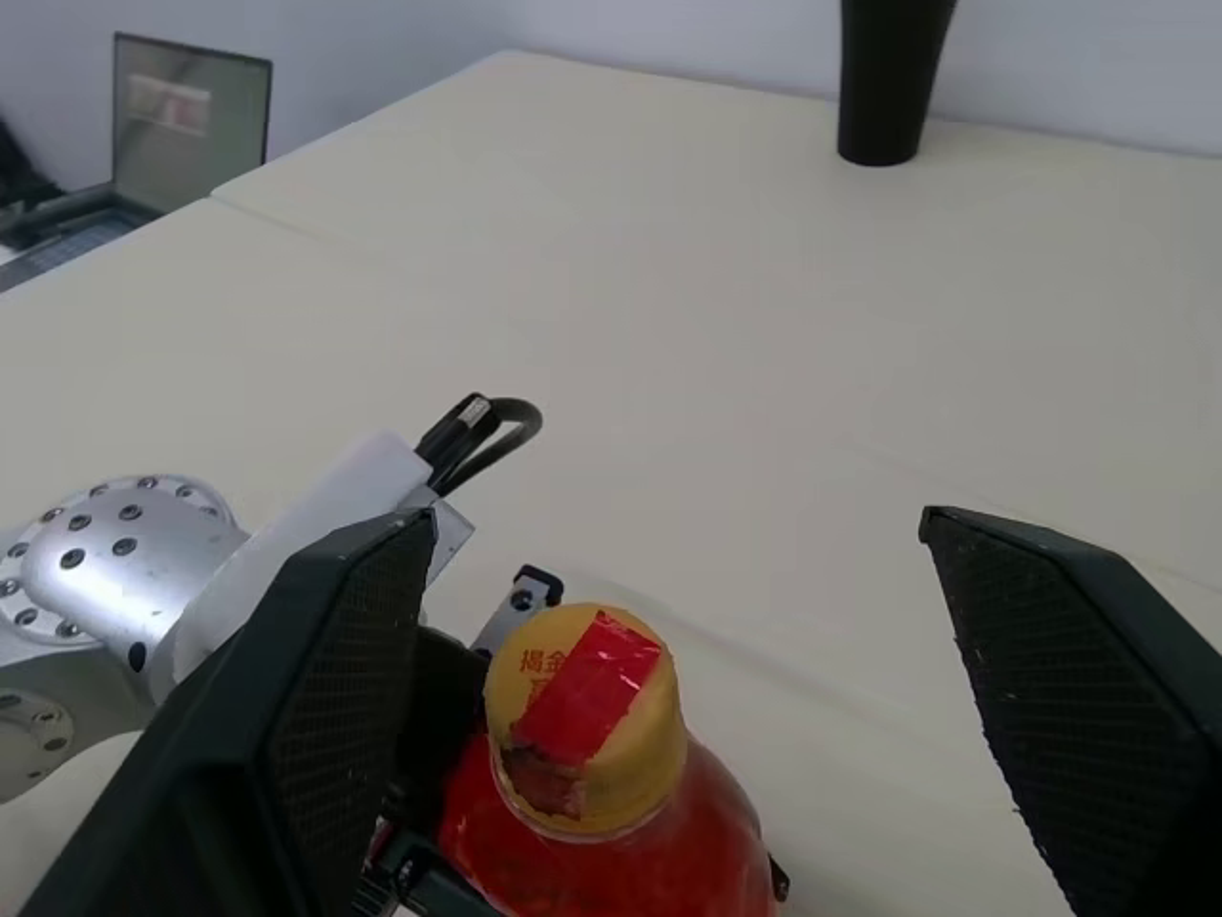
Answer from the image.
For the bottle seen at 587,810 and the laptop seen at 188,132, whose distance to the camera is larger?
Of the bottle seen at 587,810 and the laptop seen at 188,132, the camera is farther from the laptop.

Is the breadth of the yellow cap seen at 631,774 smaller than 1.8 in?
Yes.

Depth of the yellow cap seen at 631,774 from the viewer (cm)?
In this image, the depth of the yellow cap seen at 631,774 is roughly 10.1 cm.

